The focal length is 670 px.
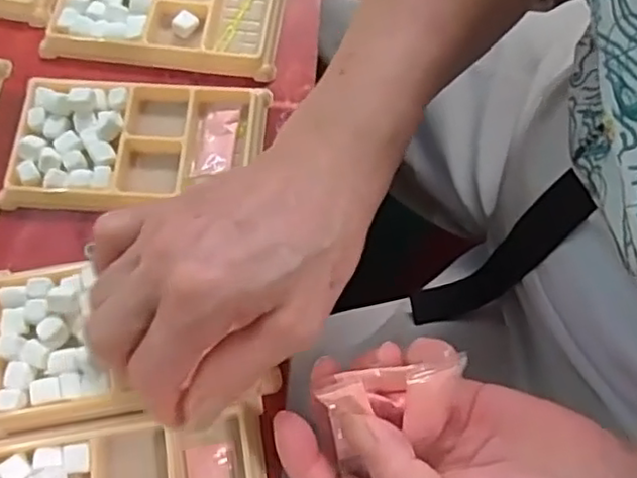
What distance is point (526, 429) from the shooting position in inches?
10.84

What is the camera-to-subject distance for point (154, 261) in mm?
245

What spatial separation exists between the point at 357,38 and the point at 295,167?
0.227 feet

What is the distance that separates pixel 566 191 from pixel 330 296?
0.176 m

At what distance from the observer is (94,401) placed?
0.314 metres

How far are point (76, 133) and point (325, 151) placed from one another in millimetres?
168

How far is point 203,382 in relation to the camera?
253 millimetres

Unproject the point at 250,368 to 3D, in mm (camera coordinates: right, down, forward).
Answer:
(-25, 48, 252)

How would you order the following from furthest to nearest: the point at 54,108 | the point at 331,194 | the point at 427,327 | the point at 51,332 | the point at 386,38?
the point at 427,327
the point at 54,108
the point at 51,332
the point at 386,38
the point at 331,194

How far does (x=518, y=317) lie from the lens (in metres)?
0.427

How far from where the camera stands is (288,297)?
241 millimetres

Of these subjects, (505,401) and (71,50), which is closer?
(505,401)

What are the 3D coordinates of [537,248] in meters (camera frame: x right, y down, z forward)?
(0.125, 0.004, 0.385)

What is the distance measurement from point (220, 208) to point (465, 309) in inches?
10.12

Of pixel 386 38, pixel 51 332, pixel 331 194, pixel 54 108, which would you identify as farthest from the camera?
pixel 54 108

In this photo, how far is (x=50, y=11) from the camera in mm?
394

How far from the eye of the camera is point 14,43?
0.389 metres

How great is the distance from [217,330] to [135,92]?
0.186 meters

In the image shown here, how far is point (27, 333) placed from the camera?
1.073 feet

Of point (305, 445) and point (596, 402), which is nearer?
point (305, 445)

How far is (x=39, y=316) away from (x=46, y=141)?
0.321 feet

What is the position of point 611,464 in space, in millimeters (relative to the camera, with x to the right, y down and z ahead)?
(110, 84, 259)
